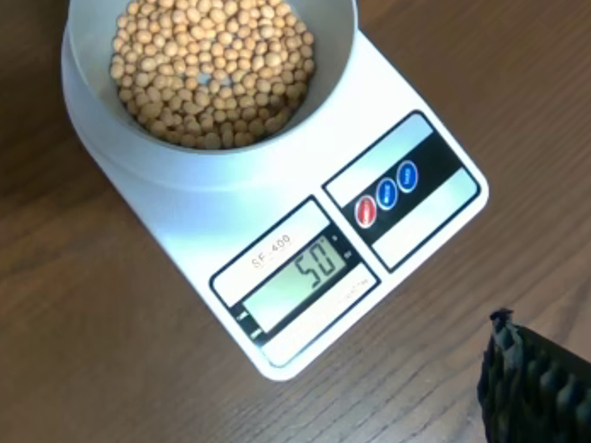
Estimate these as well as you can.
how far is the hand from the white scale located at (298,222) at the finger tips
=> 18.1 cm
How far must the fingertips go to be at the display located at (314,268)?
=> 18.1 cm
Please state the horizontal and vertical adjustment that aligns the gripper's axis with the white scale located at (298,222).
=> right by 3.4 cm / down by 7.5 cm
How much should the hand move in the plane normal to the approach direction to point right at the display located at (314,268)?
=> right by 4.2 cm / down by 9.4 cm
